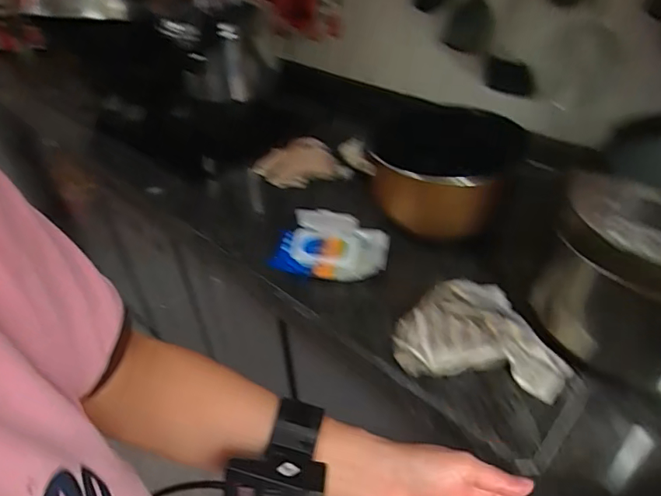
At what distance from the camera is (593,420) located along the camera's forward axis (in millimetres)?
544

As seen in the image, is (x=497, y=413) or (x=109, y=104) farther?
(x=109, y=104)

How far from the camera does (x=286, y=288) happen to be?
28.87 inches

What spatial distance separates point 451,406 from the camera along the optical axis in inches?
22.01

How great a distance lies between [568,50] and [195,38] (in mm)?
720

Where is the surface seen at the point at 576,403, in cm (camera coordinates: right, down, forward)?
(28.5, 18.1, 55.7)

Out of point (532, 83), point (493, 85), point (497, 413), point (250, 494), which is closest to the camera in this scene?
point (250, 494)

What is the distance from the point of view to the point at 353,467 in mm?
357

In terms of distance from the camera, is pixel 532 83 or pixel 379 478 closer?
pixel 379 478

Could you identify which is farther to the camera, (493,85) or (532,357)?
(493,85)

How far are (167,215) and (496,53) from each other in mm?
794

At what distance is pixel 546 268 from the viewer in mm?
685

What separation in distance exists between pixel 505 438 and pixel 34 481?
475 millimetres

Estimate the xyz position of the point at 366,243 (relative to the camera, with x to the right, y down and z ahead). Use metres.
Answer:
(0.057, -0.007, 0.764)

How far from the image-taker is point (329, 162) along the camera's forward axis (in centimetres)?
96.3

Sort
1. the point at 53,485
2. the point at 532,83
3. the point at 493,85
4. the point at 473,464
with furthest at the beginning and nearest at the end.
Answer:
the point at 493,85 > the point at 532,83 > the point at 473,464 > the point at 53,485

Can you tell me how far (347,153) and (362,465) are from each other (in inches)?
27.18

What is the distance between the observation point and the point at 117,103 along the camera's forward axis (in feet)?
4.158

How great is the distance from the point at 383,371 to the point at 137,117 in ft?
3.253

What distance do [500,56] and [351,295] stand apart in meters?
0.708

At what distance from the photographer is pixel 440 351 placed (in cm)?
59.5

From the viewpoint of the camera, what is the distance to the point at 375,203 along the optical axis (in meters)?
0.917

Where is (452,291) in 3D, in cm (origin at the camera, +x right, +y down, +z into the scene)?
(16.7, 5.9, 65.5)
